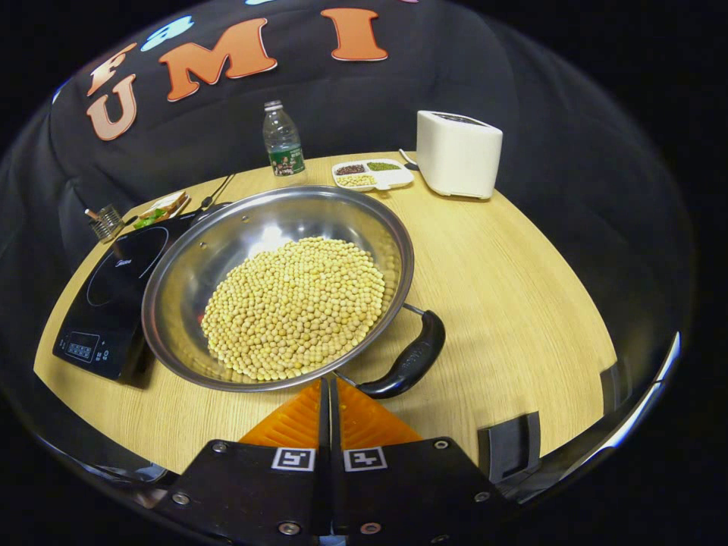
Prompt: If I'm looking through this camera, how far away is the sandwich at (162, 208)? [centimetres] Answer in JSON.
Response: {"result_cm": 36.8}

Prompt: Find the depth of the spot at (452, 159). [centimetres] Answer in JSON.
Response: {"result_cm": 32.8}

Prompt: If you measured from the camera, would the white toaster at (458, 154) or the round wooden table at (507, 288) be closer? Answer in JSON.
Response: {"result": "round wooden table"}

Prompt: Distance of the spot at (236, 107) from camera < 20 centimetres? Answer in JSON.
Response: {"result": false}

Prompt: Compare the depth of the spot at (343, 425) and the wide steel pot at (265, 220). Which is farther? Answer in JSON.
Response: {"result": "wide steel pot at (265, 220)"}

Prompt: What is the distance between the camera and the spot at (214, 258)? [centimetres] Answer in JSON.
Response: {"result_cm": 24.4}

